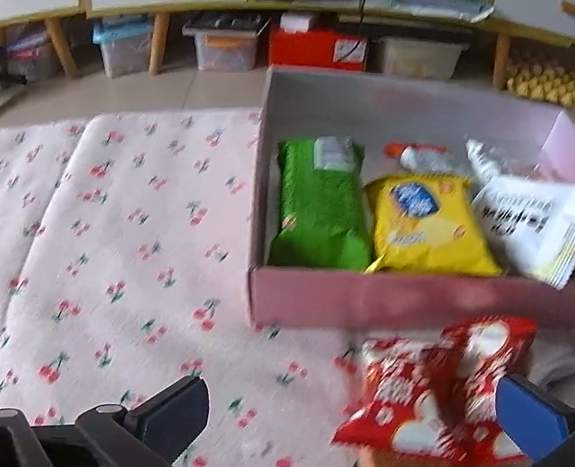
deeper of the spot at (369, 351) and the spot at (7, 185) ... the spot at (7, 185)
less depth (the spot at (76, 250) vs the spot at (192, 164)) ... the spot at (76, 250)
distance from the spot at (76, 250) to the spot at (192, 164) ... 10.2 centimetres
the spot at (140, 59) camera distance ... 108.5 centimetres
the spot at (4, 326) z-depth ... 23.0 centimetres
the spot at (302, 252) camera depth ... 22.7 centimetres
